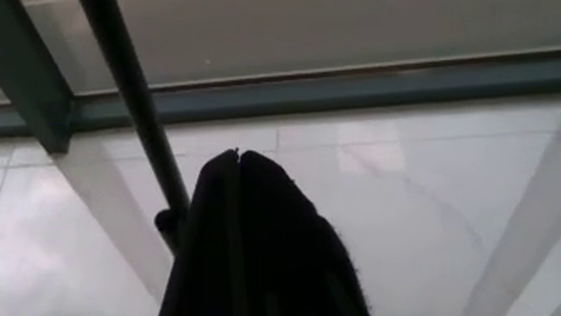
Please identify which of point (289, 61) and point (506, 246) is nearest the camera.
Closer: point (506, 246)
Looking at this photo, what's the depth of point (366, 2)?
1.34 m.
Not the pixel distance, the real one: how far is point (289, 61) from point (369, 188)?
Roughly 0.39 m.
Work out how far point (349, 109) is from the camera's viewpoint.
About 1.49 m.
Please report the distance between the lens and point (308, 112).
Estimated at 1.49 m.
